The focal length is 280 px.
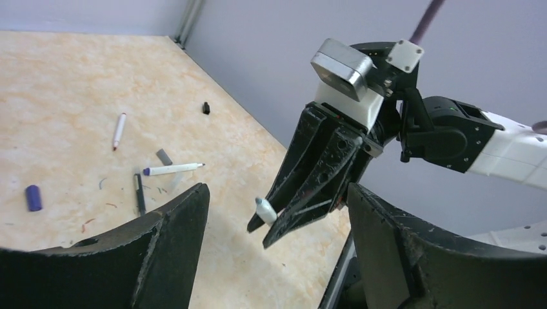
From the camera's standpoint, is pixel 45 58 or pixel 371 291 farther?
pixel 45 58

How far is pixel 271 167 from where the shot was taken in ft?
2.079

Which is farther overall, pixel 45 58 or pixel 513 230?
pixel 45 58

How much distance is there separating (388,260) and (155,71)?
667 mm

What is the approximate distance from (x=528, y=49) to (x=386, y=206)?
2.027 feet

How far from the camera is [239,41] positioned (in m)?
0.775

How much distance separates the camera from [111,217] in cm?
36.5

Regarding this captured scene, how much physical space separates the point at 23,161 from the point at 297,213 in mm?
358

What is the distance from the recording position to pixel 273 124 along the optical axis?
0.814 meters

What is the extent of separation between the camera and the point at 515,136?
0.270 m

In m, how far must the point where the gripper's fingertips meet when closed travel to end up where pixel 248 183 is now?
0.414

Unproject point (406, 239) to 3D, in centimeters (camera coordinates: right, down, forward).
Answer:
(3.7, 2.5, 8.1)

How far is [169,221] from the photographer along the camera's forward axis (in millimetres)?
95

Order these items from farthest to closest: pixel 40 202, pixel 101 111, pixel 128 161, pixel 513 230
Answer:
pixel 101 111, pixel 128 161, pixel 513 230, pixel 40 202

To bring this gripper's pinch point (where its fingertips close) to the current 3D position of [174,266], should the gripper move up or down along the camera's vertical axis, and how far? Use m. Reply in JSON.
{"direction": "down", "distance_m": 0.021}

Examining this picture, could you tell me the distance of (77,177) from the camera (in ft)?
1.227

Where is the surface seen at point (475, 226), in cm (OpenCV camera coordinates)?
(47.5, 17.5, 66.4)

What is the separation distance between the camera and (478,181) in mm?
628

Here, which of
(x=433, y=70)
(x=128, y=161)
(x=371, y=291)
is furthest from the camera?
(x=433, y=70)

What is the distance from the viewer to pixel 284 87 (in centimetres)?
76.1

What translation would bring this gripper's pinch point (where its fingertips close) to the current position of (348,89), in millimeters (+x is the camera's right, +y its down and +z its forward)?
(55, -70, 68)

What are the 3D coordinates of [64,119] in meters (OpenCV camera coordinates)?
(-0.327, -0.054, 0.422)

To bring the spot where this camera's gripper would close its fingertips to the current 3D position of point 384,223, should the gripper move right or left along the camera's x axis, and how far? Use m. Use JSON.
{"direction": "right", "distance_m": 0.037}

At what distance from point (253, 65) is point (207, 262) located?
1.829 ft

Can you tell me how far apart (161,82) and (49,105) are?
23.2 cm

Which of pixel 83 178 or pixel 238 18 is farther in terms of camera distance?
pixel 238 18

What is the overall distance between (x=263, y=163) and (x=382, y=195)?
342mm
